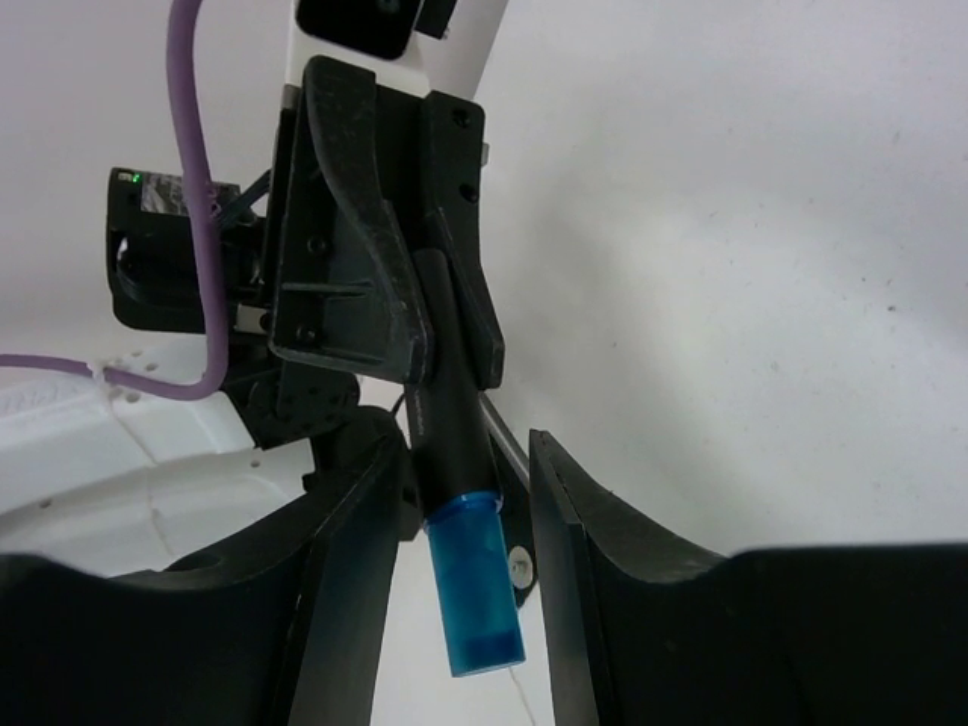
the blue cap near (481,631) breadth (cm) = 1.5
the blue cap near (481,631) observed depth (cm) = 11.7
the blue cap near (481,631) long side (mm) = 34
